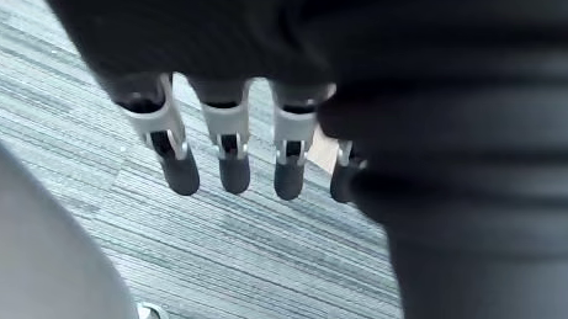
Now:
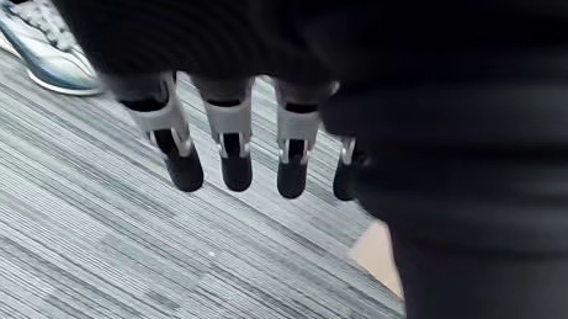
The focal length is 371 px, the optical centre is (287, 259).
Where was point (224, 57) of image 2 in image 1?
on the gripper
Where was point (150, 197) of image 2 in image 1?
[36, 91]
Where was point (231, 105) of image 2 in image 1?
on the gripper
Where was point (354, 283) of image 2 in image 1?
hidden
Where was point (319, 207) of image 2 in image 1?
hidden
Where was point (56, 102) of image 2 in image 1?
out of view
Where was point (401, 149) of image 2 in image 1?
on the gripper
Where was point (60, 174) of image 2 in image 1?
out of view
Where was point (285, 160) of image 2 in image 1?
on the gripper
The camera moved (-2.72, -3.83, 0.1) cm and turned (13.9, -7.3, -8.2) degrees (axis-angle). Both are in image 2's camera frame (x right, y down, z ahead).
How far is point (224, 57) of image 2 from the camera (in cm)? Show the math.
In image 1: it moves with the camera, so can't triangulate
Depth ≈ 6.1 cm
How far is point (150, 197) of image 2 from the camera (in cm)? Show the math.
In image 1: (36, 91)
Lens distortion: small
Corrected for the turn = (36, 91) rotated by (-13.9, 7.3, 8.2) degrees = (132, 172)
Disparity in y = 172 - 197 = -25 px
Pixels from centre = 172 - 259 = -87 px
Depth = (focal length × move down - pixels from centre × move ahead) / disparity = (371 × (-3.83) - (-87) × 0.1) / (-25) = (-1420.93 - (-8.7)) / (-25) = -1412.23 / (-25) = 56.5 cm
